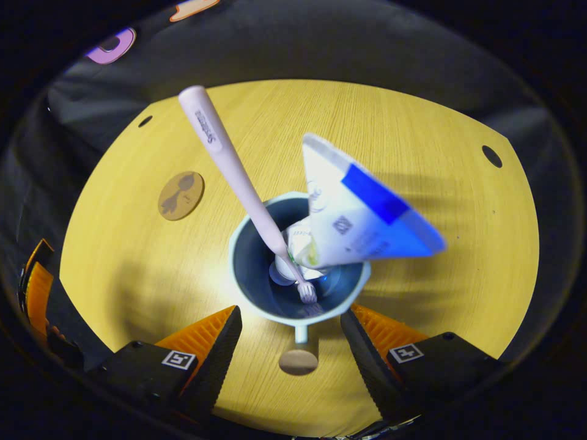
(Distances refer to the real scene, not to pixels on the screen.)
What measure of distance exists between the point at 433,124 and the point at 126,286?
59.9cm

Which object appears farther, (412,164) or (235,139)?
(235,139)

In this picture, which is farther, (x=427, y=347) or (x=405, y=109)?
(x=405, y=109)

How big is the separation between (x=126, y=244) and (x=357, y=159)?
38.1 centimetres

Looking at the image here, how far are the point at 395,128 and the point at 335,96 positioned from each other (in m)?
0.134

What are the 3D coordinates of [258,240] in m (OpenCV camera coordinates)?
(-0.023, 0.016, 0.132)

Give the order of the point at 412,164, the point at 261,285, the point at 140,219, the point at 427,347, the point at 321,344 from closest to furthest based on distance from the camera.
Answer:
the point at 427,347 → the point at 261,285 → the point at 321,344 → the point at 412,164 → the point at 140,219

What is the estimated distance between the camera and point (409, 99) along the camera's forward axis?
0.911 ft

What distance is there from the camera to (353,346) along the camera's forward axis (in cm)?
10.0

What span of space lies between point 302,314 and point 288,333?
0.319 feet

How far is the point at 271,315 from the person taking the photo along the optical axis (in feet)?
0.290

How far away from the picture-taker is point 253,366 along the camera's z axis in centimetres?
15.8

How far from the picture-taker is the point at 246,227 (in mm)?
111

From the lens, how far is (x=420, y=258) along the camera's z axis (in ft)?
0.576

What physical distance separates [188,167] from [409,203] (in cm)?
31.5

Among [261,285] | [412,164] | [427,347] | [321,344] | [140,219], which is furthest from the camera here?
[140,219]

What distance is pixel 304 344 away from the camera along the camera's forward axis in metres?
0.090

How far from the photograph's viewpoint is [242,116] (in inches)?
11.93

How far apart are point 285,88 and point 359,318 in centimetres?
44.5

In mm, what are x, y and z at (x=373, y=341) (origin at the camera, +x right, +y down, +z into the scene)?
(44, 74, 82)

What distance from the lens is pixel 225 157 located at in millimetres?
80

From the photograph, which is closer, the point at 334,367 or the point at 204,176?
the point at 334,367

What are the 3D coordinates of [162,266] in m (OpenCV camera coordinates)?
(-0.176, 0.068, 0.219)
